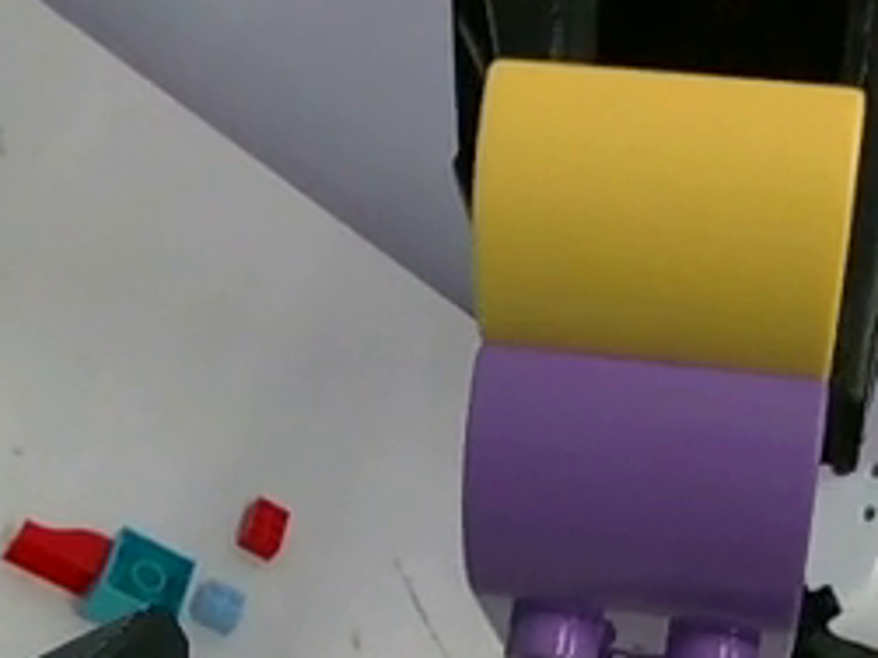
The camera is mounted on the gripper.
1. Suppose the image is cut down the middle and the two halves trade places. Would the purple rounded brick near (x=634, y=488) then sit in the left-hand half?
yes
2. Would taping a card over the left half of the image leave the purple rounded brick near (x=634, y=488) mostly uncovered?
yes
